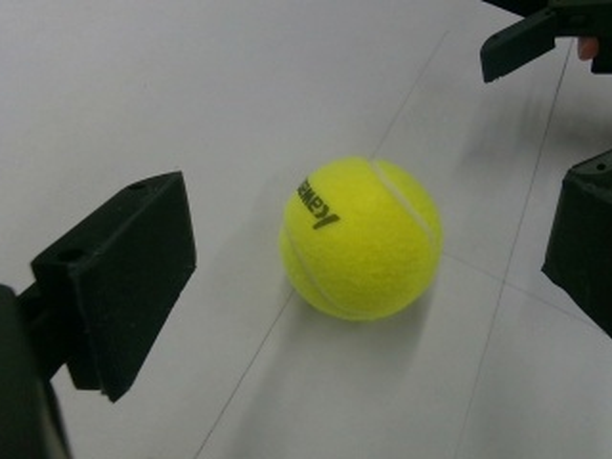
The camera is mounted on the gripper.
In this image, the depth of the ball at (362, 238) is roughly 14.2 centimetres.
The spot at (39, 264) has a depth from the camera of 6.6 centimetres.
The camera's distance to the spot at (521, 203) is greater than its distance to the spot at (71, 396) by 7.0 centimetres.
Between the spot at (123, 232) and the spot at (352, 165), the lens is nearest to the spot at (123, 232).
